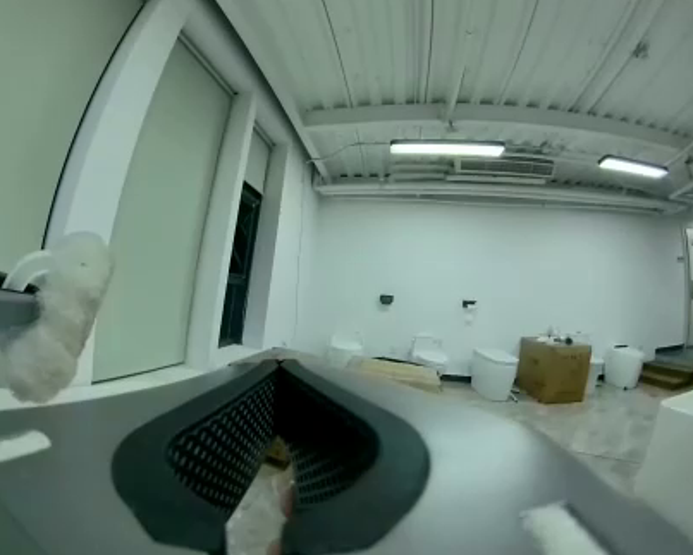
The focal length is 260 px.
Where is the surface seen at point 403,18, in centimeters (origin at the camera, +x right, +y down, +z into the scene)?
(49.6, -169.0, 127.7)

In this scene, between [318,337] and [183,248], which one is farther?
[318,337]

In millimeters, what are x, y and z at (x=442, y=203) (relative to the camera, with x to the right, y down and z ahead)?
(1350, -976, 3519)

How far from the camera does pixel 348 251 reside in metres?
3.62

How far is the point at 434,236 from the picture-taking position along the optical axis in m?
3.51

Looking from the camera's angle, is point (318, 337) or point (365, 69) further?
point (318, 337)

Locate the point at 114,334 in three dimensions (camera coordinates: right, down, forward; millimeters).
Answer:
(-1097, 325, 952)

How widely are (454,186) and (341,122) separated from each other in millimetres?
1664

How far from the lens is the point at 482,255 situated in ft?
11.20

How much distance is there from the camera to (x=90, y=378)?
2.374 feet

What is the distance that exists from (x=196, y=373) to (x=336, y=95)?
8.380ft

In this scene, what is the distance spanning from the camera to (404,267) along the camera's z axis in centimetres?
353.5

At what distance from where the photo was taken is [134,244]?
40.24 inches

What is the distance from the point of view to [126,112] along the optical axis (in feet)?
2.27

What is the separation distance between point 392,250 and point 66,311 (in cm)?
355.0

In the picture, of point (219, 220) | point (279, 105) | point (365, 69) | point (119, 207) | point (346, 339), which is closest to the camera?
point (119, 207)

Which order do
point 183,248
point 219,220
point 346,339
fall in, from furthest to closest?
point 346,339 → point 219,220 → point 183,248

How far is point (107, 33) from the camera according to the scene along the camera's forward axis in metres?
0.55

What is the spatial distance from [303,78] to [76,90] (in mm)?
1800

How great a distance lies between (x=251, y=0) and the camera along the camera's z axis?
1046 mm

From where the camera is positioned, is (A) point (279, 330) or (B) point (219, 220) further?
(A) point (279, 330)

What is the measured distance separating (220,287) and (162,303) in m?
0.39

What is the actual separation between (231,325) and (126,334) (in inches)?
50.44
